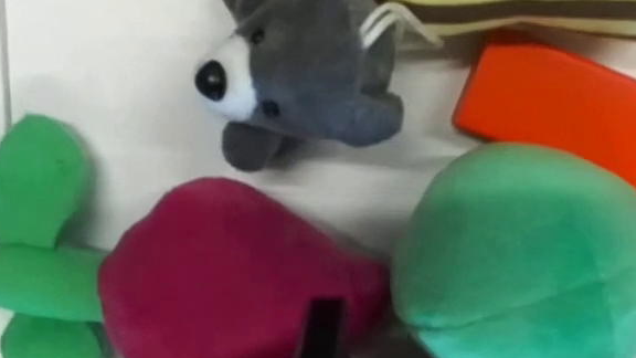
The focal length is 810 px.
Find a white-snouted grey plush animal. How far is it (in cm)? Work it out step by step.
Pixel: (316, 66)
Edges: (193, 77), (394, 33)
Span in pixels = √((394 - 193)² + (77 - 33)²) = 206 px
Real span ≈ 4.5 cm
Distance from the camera = focal length · real span / span in pixels = 810 · 4.5 / 206 = 17.7 cm
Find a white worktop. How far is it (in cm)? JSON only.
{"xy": [104, 30], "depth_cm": 22.3}
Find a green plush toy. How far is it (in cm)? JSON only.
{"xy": [530, 273], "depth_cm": 17.5}
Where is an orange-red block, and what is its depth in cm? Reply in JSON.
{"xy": [635, 135], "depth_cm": 21.8}
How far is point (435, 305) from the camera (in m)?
0.183
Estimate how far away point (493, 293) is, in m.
0.176
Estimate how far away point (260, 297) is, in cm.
19.7
